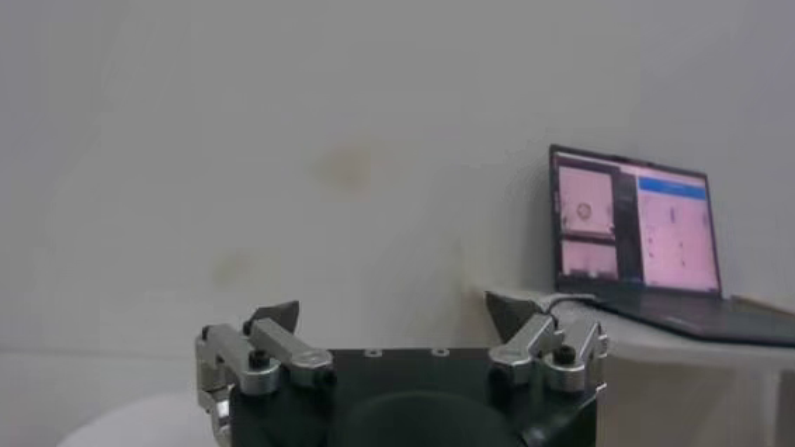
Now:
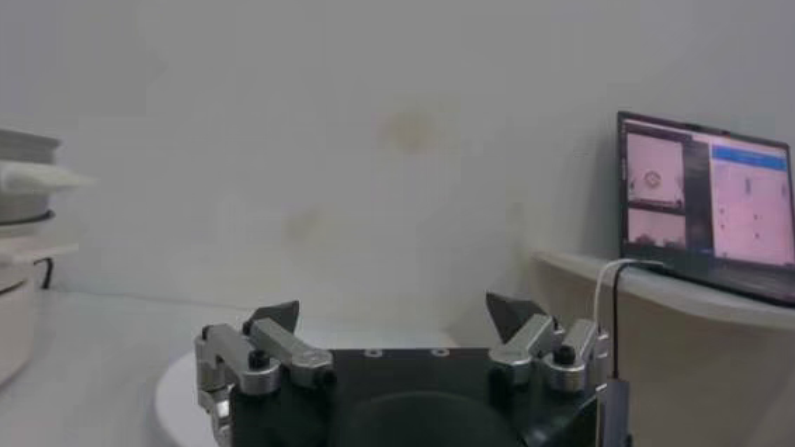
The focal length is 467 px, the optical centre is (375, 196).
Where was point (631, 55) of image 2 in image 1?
[560, 90]
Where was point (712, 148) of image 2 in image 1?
[639, 179]
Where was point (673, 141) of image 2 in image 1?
[602, 173]
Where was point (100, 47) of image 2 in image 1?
[8, 81]
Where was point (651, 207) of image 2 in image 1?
[583, 238]
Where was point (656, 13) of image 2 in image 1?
[582, 50]
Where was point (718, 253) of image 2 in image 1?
[648, 282]
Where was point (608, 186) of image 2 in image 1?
[543, 219]
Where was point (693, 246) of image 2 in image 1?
[624, 276]
